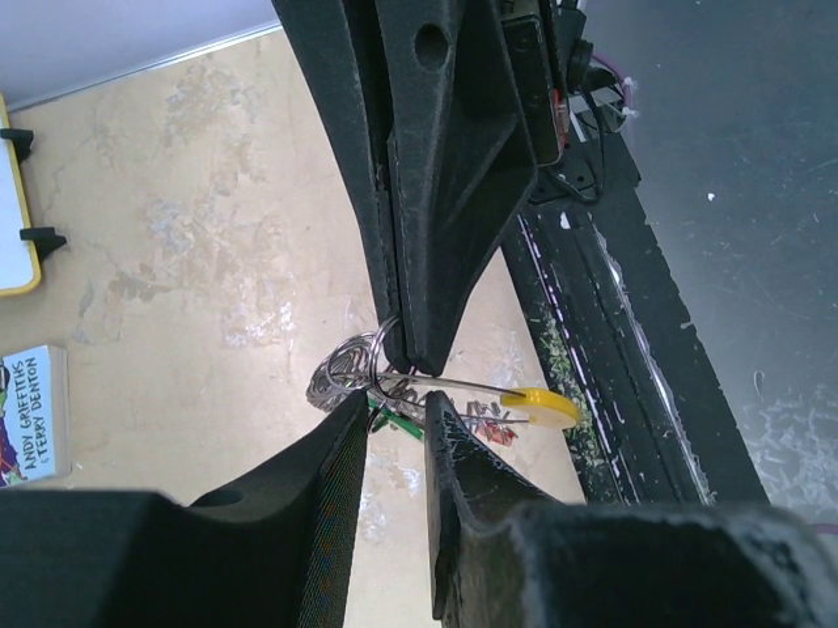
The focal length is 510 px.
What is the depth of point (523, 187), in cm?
16.5
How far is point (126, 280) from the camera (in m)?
0.550
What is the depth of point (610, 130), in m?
0.522
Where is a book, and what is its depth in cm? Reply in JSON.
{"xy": [33, 373], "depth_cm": 50.6}
